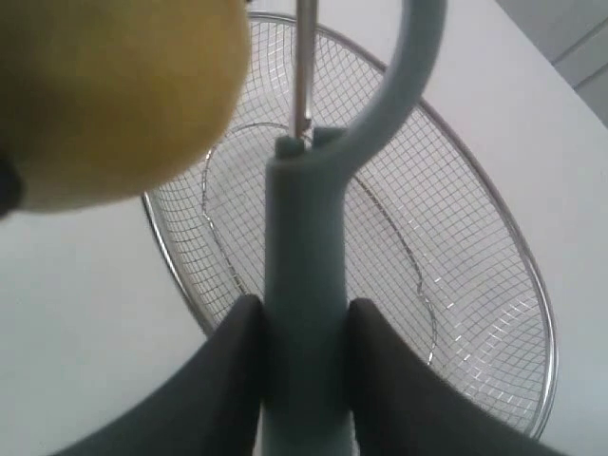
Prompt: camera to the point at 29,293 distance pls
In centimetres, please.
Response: 25.4 centimetres

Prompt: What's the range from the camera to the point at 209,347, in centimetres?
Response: 9.0 centimetres

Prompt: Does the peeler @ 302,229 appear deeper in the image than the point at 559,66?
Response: no

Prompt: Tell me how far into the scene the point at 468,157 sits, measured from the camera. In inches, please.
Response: 13.0 inches

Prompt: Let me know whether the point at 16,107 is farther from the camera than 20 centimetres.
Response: no

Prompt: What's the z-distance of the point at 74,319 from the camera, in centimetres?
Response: 25.6 centimetres

